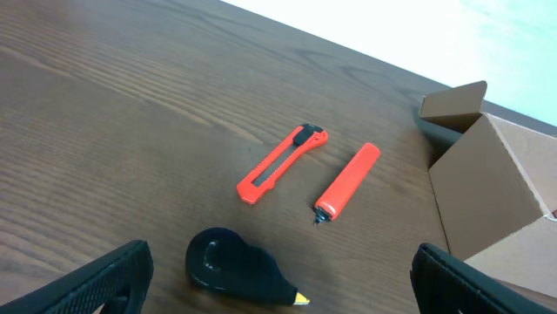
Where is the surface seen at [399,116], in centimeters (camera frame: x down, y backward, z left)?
(-6.5, -44.4, -18.7)

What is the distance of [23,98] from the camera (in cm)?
27.2

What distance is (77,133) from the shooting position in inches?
10.32

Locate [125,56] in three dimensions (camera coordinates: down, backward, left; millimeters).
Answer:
(-129, -358, 198)

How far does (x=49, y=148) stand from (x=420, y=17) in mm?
589

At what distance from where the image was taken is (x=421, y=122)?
451 millimetres

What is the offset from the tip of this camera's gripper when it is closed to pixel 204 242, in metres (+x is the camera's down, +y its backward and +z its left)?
(0.029, -0.113, 0.056)

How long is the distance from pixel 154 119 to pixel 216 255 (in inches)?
6.77

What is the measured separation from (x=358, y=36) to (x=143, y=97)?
1.401 ft

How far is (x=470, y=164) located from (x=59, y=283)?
0.349 meters

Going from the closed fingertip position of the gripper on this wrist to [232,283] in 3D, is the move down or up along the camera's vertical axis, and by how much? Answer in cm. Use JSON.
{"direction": "down", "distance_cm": 5.5}

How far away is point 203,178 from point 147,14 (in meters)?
0.331

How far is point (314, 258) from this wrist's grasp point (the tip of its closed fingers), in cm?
16.2

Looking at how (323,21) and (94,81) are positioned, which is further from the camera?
(323,21)

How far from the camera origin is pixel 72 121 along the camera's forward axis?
0.886 ft

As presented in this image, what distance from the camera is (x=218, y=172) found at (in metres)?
0.277

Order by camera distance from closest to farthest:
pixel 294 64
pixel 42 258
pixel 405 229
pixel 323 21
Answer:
pixel 42 258
pixel 405 229
pixel 294 64
pixel 323 21

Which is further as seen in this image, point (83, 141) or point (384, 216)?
point (384, 216)

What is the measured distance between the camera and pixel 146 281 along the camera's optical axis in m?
0.096

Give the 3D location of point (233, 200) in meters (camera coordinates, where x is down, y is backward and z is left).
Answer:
(0.039, -0.261, 0.044)

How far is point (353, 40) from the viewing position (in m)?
0.564

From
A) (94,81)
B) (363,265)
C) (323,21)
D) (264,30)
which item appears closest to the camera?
(363,265)

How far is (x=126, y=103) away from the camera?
0.305 m

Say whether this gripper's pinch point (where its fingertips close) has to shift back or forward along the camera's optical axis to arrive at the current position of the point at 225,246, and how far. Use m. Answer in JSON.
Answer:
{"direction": "forward", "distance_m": 0.117}

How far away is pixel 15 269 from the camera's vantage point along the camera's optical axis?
0.596 ft

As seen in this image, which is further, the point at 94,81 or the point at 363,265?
the point at 94,81

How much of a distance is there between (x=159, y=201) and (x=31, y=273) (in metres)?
0.091
